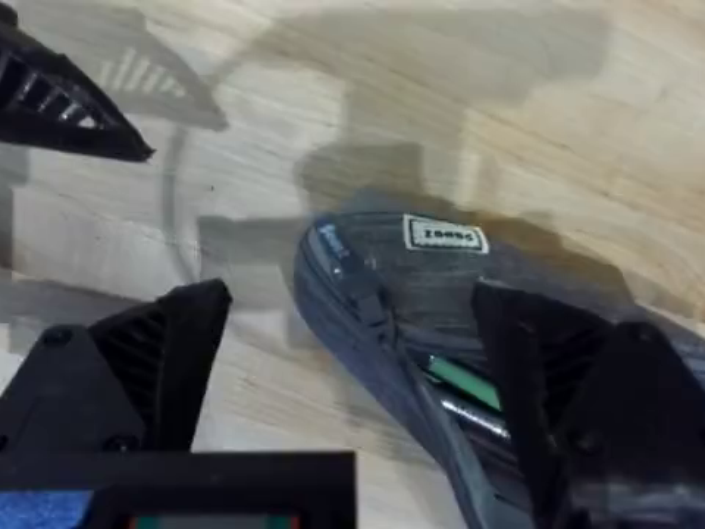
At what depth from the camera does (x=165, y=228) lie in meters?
0.277

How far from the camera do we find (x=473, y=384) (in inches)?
8.68

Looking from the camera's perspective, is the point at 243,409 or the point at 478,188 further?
the point at 243,409

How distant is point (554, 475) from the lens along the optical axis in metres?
0.110

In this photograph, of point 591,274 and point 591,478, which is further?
point 591,274

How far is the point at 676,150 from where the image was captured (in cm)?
27.4

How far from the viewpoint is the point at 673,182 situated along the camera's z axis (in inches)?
10.99

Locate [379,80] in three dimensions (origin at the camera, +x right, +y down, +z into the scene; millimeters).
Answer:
(13, -90, 260)

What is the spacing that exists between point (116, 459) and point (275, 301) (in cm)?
19.0

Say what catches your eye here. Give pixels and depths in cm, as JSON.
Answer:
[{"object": "green barrel", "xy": [467, 385], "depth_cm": 22.0}]

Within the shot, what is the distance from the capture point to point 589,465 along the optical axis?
104 mm

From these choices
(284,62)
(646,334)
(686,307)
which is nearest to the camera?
(646,334)

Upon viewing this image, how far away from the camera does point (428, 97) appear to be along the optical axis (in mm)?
263

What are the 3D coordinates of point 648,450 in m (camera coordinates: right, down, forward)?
(0.058, 0.036, 0.106)

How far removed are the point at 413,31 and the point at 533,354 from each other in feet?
0.579

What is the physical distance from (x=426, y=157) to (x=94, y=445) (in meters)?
0.206

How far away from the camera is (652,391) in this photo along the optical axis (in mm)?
119
